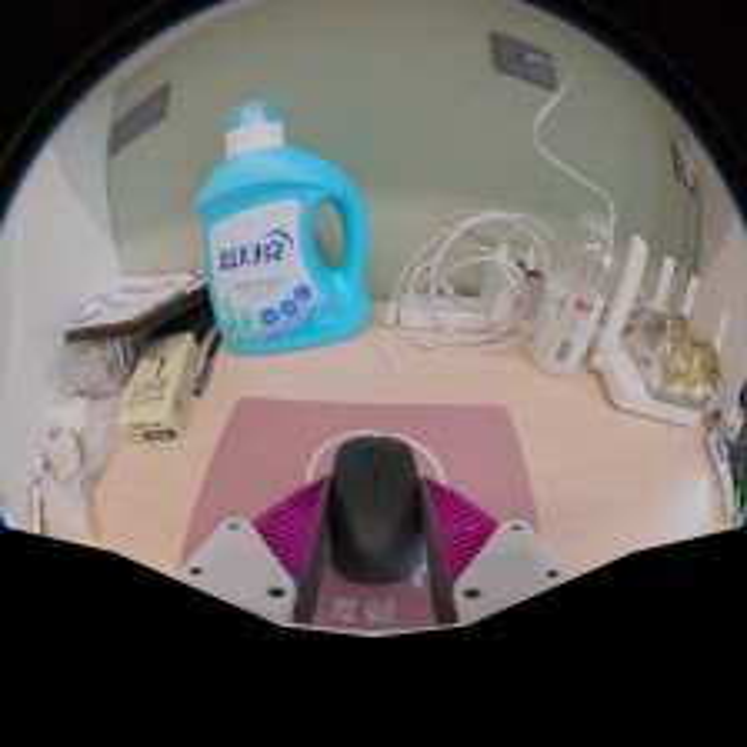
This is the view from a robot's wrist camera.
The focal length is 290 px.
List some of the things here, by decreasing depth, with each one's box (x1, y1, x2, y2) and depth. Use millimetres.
1. white coiled cable: [384, 70, 617, 370], 361 mm
2. white power strip: [400, 293, 534, 333], 342 mm
3. blue detergent bottle: [193, 100, 370, 353], 269 mm
4. beige cardboard box: [117, 333, 197, 440], 237 mm
5. pink mouse pad: [180, 400, 540, 630], 223 mm
6. clear plastic bottle: [530, 213, 614, 377], 223 mm

